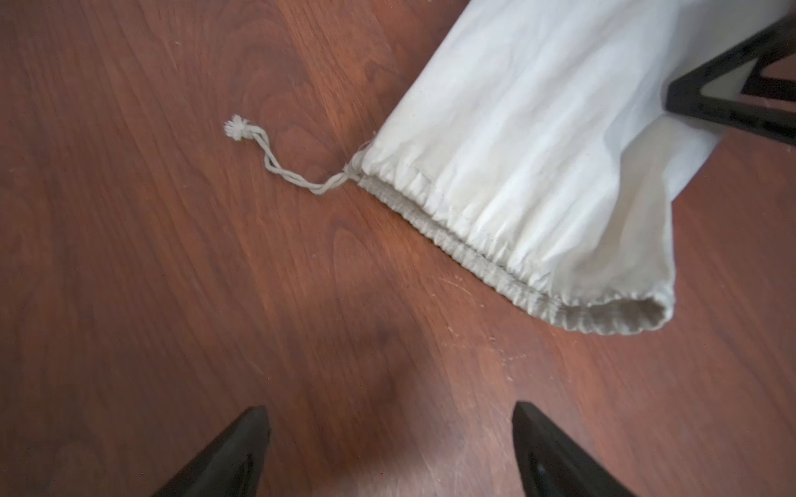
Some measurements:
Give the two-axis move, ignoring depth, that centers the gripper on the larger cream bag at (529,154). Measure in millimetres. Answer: 69mm right and 68mm up
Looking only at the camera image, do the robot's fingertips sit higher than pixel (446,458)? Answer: yes
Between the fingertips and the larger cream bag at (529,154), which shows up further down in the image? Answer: the fingertips
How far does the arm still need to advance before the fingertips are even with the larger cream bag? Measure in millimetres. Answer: roughly 85mm
